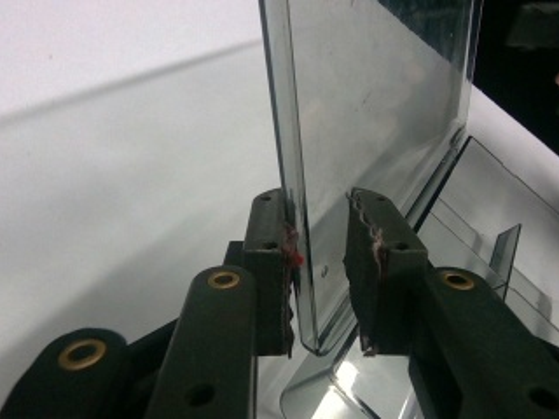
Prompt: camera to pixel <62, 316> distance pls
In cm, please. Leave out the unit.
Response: 12.1

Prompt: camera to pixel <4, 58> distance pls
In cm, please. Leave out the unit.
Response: 16.5

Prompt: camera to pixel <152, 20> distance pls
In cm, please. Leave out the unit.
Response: 22.5

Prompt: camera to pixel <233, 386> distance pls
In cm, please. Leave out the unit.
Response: 4.9

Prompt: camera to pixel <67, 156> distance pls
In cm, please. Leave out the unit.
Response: 15.2

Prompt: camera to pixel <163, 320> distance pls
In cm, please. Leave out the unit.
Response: 13.3

